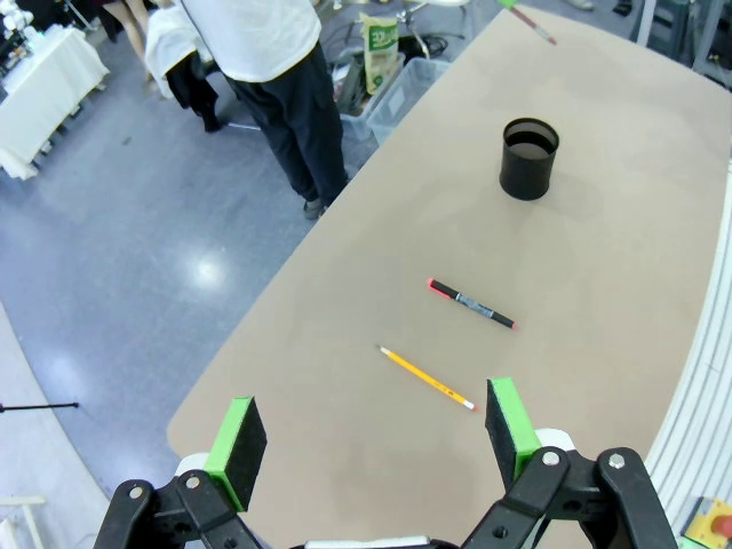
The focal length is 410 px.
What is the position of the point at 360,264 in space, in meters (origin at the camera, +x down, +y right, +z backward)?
(-0.026, -0.010, -0.618)

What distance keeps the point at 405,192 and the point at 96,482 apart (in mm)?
1941

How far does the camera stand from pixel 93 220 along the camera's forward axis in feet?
7.33

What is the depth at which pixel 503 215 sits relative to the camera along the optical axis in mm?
602

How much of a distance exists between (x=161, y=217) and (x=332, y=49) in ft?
4.87

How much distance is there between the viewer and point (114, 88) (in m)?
2.97

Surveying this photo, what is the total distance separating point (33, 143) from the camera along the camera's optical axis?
2.58m

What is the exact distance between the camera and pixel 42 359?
1890mm

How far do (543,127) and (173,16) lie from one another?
2.00 meters

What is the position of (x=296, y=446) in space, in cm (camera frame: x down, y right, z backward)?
(22.2, -9.5, -52.7)

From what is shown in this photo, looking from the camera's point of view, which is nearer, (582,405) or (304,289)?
(582,405)

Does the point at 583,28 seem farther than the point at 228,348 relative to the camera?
Yes

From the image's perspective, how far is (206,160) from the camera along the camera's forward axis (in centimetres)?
217.3

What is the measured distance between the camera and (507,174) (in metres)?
0.58

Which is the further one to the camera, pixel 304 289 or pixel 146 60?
pixel 146 60

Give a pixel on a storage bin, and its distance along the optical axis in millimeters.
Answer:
(403, 93), 1899 millimeters

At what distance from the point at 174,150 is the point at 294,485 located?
93.22 inches

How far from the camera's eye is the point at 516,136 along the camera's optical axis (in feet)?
1.85

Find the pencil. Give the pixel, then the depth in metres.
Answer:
[426, 379], 0.525 metres
